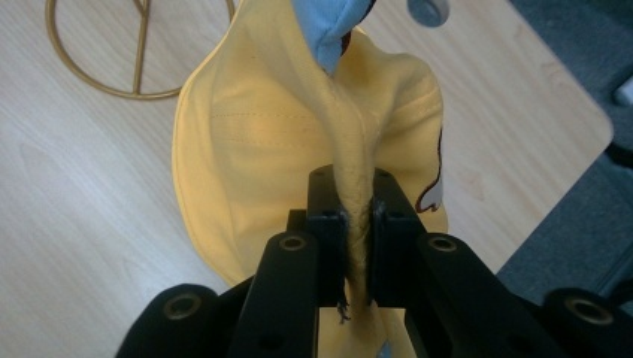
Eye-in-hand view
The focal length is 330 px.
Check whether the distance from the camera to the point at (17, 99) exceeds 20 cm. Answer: Yes.
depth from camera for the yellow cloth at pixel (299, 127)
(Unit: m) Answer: 0.129 m, roughly.
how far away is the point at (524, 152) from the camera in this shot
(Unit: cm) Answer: The camera is 34.5 cm from the point at (524, 152).
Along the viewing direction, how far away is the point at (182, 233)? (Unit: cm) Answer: Depth: 28.0 cm.
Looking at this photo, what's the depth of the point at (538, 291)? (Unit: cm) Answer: 102.6 cm.
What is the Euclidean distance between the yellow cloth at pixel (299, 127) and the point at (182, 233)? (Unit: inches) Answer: Roughly 7.8 in in a straight line.
